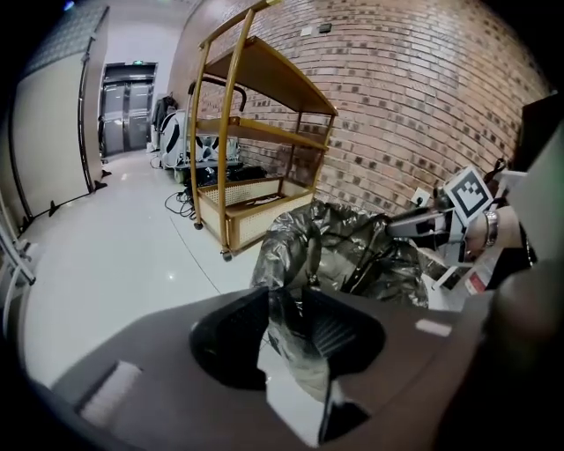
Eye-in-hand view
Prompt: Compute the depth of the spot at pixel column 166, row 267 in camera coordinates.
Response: Approximately 37 centimeters

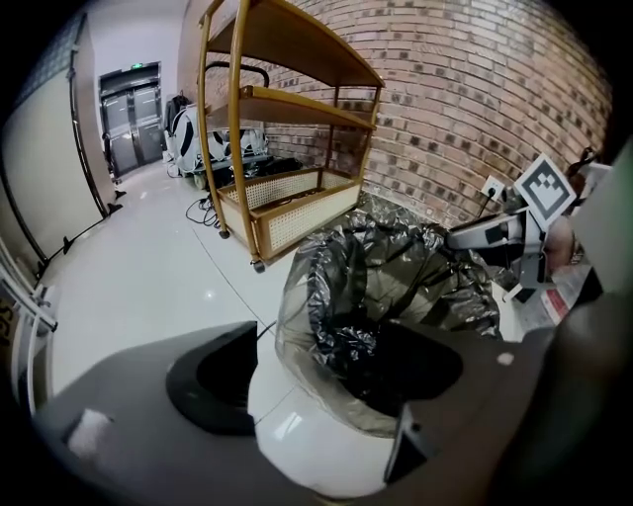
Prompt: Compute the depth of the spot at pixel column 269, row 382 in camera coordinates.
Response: Approximately 24 centimeters

